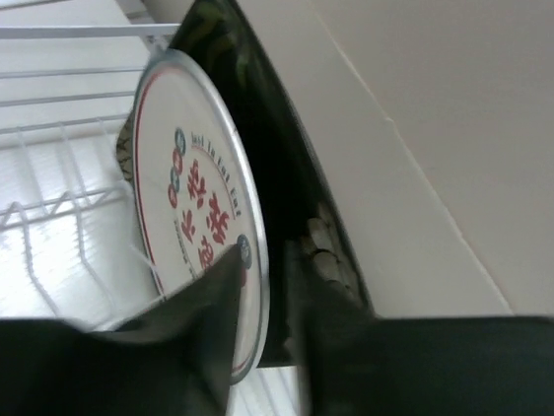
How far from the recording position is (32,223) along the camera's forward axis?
0.301 meters

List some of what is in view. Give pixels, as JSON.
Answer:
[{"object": "white plate", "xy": [194, 189]}]

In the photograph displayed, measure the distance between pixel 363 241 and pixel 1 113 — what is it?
0.342 metres

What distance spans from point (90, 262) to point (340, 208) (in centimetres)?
23.5

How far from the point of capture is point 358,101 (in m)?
0.327

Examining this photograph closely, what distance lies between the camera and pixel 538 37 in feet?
0.717

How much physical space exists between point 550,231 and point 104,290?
33.5 centimetres

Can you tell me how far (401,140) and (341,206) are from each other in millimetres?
101

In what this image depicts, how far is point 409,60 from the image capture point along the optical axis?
280 mm

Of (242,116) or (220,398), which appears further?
(242,116)

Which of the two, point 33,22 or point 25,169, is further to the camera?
point 33,22

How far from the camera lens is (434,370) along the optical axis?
3.2cm

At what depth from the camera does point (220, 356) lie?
0.116 metres

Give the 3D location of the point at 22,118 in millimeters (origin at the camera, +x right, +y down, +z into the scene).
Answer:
(-213, -74, 322)

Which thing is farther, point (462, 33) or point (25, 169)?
point (25, 169)

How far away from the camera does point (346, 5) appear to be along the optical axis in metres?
0.292

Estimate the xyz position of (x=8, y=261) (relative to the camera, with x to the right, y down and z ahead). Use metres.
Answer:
(-0.198, 0.040, 0.285)

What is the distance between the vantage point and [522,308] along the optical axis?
0.310 m
